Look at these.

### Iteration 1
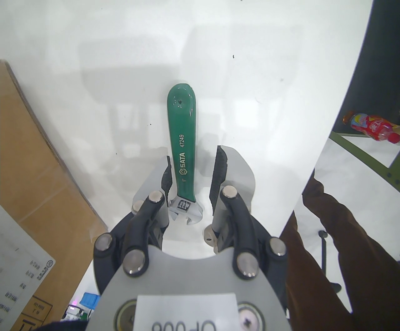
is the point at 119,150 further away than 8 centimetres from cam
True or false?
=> True
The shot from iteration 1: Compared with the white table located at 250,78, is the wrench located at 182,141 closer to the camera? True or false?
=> False

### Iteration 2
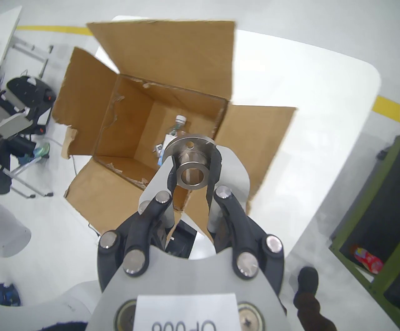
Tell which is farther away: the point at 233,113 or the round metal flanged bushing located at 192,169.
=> The point at 233,113
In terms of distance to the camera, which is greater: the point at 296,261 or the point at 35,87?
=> The point at 35,87
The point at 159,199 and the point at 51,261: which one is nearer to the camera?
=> The point at 159,199
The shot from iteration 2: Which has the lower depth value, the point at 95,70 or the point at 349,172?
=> The point at 95,70

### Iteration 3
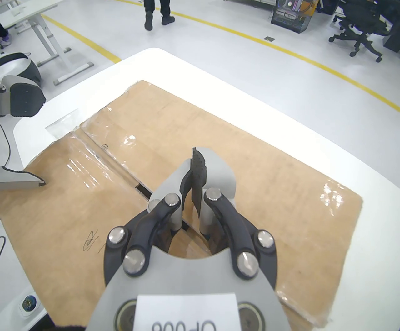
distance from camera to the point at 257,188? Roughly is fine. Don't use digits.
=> Fourteen centimetres

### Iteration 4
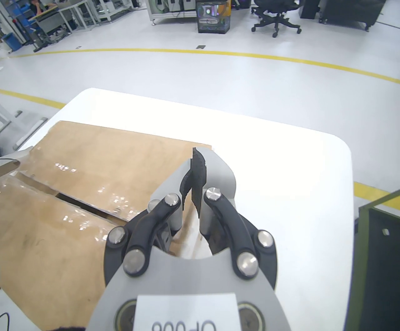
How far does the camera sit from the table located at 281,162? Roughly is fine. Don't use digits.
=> Thirty-four centimetres
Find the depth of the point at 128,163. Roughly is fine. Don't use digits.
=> Twenty centimetres
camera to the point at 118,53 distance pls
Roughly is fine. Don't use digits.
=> Two hundred thirty centimetres
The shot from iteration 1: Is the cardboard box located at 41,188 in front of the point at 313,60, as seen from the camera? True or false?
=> False
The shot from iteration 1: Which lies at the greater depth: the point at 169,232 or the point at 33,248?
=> The point at 169,232
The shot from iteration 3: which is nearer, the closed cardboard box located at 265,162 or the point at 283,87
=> The closed cardboard box located at 265,162
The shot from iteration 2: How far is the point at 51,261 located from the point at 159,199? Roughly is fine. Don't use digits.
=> Two hundred forty-nine centimetres
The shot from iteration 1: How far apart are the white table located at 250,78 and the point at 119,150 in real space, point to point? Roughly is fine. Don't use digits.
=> Twelve centimetres
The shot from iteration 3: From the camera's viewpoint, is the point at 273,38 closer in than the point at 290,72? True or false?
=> False
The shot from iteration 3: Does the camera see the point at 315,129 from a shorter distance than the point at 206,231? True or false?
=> False
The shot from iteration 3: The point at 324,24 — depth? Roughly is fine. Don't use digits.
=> Two hundred centimetres
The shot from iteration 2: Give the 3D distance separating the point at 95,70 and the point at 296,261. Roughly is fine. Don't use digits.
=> One hundred twenty-eight centimetres
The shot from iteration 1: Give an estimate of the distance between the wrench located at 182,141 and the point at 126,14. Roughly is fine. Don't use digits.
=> Nine centimetres
